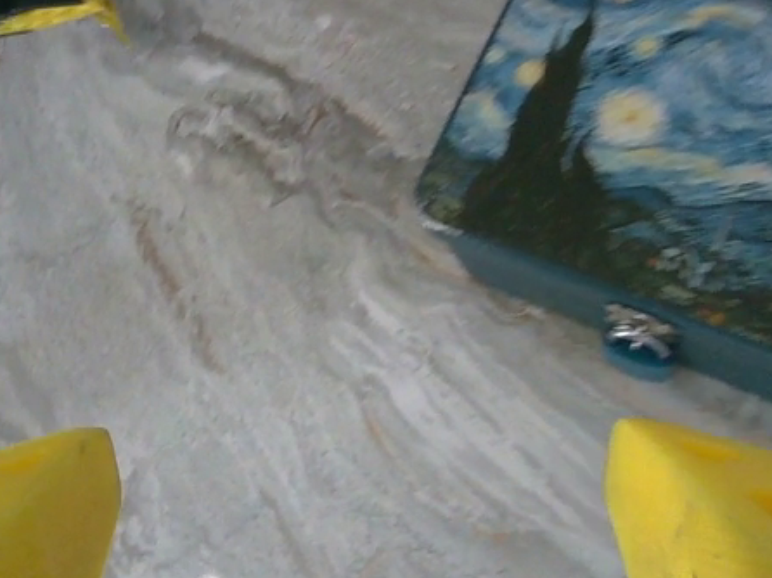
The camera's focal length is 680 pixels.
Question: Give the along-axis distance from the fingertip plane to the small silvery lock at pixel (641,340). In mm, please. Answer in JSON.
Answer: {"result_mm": 121}

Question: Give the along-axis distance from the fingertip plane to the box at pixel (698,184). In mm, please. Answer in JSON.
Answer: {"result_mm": 127}

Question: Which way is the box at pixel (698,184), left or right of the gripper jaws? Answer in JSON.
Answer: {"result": "right"}

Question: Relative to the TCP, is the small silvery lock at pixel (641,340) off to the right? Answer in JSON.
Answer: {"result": true}

